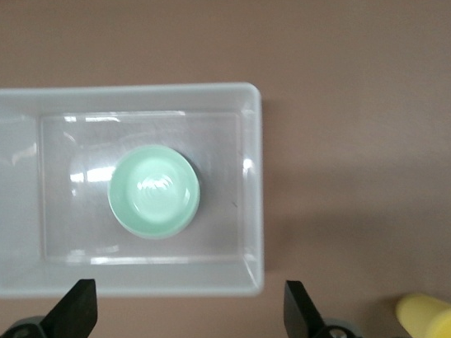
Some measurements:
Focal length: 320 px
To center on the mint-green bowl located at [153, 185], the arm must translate left.
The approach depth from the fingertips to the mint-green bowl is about 30.4 cm.
